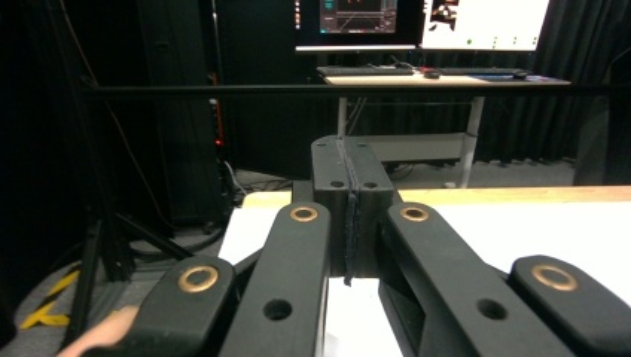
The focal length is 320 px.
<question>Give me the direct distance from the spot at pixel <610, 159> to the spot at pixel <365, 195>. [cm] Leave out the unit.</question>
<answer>176.1</answer>
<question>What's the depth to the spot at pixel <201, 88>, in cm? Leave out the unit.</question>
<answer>106.4</answer>
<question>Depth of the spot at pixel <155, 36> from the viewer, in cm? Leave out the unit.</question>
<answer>127.2</answer>
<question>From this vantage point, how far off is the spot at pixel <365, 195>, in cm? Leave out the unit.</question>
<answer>8.5</answer>
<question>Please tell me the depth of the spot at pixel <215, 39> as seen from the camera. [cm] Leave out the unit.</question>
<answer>190.4</answer>
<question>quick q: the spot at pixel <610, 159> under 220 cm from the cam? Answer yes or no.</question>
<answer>Yes</answer>
